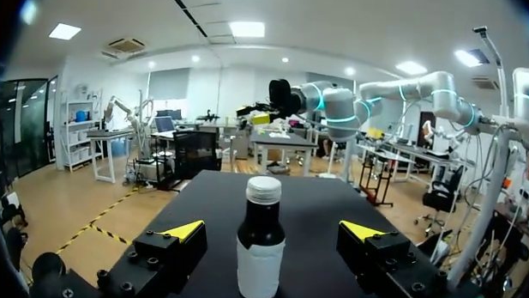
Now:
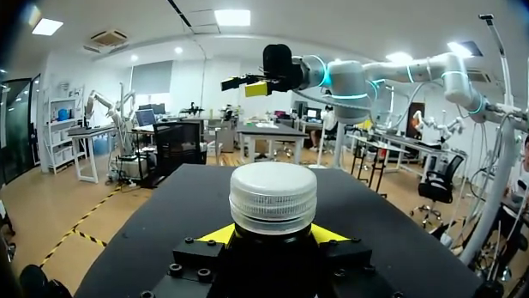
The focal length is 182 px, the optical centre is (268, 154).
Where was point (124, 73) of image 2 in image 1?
[142, 78]
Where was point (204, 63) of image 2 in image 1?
[220, 72]
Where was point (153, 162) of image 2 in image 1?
[170, 166]
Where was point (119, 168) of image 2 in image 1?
[137, 170]
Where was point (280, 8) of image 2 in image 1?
[292, 20]
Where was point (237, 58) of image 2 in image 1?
[252, 67]
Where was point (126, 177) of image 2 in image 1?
[143, 179]
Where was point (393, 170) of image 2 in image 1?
[403, 180]
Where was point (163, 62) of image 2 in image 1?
[180, 69]
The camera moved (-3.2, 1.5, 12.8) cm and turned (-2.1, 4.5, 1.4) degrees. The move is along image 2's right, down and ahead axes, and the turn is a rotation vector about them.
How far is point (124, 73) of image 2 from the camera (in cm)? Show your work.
Match in image 1: (142, 78)
Lens distortion: too large to triangulate
Depth by eye ~ 332.6 cm
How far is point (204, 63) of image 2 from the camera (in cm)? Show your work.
Match in image 1: (220, 72)
Lens distortion: too large to triangulate
Depth by eye ~ 360.0 cm
